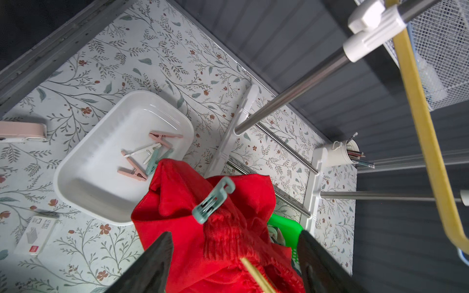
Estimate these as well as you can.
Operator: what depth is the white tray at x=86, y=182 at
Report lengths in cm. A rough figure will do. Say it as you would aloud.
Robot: thirty-three centimetres
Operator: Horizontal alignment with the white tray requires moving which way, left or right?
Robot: left
